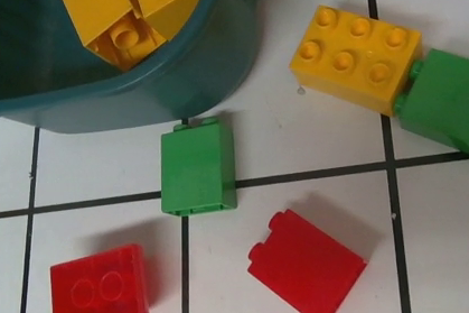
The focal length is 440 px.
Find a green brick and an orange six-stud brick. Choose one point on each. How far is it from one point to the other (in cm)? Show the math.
Green brick: at (198, 169), depth ≈ 20.2 cm
Orange six-stud brick: at (358, 57), depth ≈ 18.3 cm
Offset in the image plane ≈ 8.3 cm
Depth offset = 20.2 - 18.3 = 1.9 cm
Distance = sqrt(offset in the image plane^2 + depth offset^2) = sqrt(8.3^2 + 1.9^2) = 8.5 cm
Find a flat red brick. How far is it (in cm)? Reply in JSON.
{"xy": [100, 287], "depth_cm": 19.9}
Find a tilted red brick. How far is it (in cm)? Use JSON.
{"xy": [307, 264], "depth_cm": 17.8}
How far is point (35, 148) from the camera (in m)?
0.258
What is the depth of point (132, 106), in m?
0.184
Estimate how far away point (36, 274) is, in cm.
23.9
